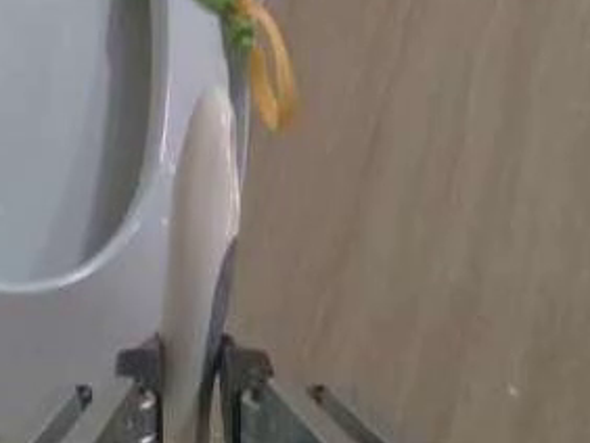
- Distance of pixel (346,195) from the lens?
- about 86.7 cm
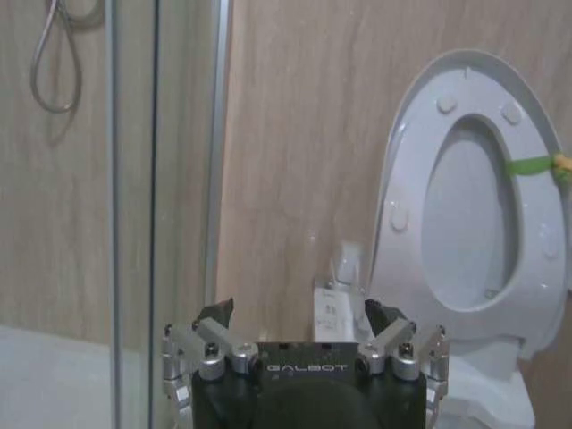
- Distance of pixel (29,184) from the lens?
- about 96.0 cm
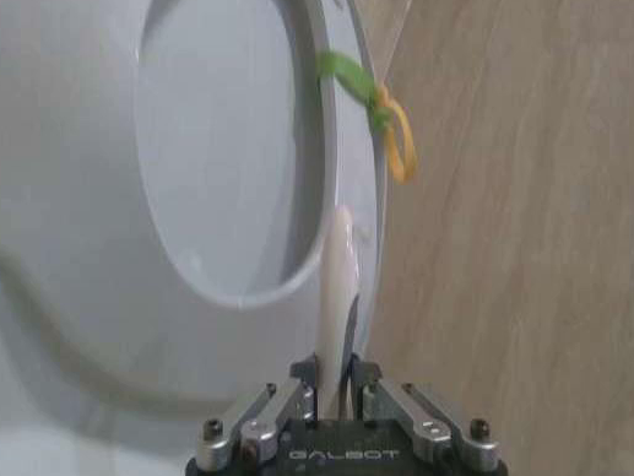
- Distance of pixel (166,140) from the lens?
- about 34.2 cm
